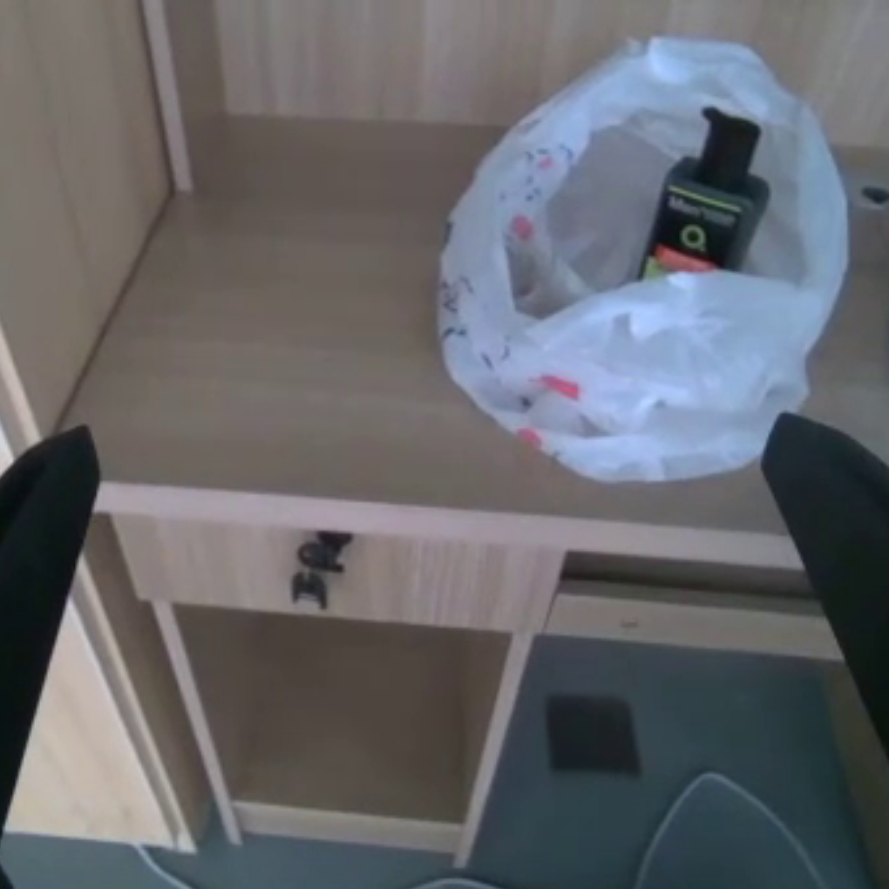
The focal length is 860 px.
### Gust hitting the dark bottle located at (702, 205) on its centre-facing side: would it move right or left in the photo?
right

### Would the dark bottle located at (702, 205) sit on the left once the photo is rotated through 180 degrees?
yes

